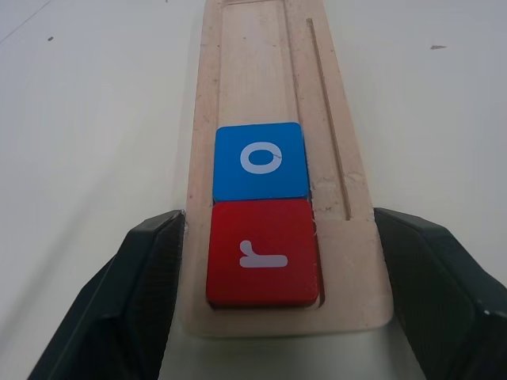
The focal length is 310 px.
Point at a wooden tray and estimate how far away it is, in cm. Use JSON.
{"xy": [278, 78], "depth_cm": 12.9}
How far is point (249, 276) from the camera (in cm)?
8.1
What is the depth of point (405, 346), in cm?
9.0
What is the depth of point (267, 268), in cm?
8.2
